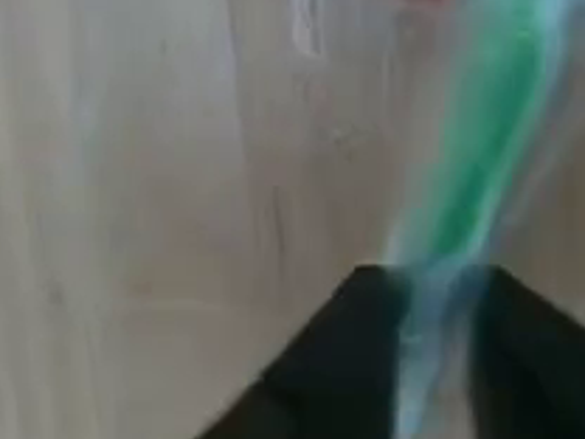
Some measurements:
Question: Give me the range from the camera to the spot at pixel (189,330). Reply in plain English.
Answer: 125 millimetres or so.

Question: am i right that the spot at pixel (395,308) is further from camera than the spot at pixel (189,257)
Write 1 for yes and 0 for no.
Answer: 0

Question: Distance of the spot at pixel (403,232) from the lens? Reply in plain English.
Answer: It's 117 millimetres away.

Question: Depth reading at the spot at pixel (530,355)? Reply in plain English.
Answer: Estimated at 81 millimetres.

